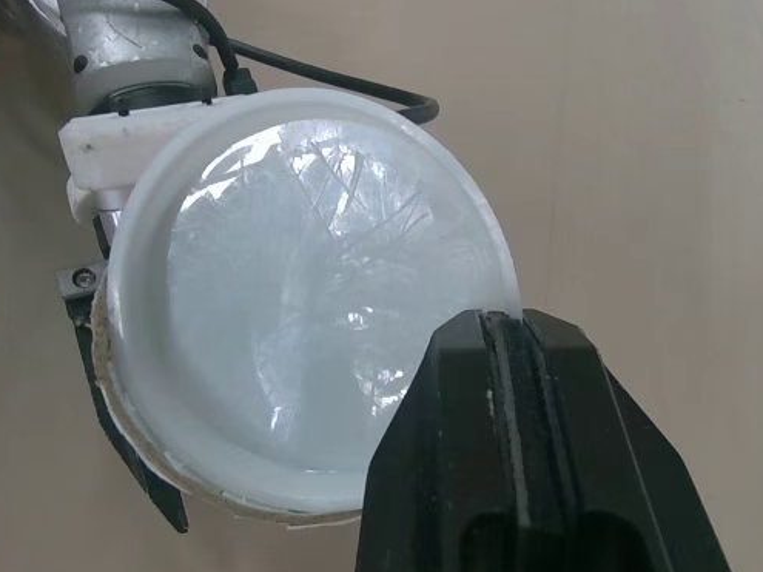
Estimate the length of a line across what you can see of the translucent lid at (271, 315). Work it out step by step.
Real size ≈ 7.0 cm
Edge pixels: (162, 447), (423, 133)
Size in the image = sqrt((423 - 162)^2 + (447 - 133)^2) = 408 px
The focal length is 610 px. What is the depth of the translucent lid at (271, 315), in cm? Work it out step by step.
Depth = focal length * real size / size in the image = 610 * 7.0 / 408 = 10.5 cm
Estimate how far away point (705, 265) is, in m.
0.420
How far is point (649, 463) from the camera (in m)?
0.065
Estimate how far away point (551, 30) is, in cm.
42.0
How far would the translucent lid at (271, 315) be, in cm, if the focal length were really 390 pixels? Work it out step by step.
Depth = focal length * real size / size in the image = 390 * 7.0 / 408 = 6.7 cm
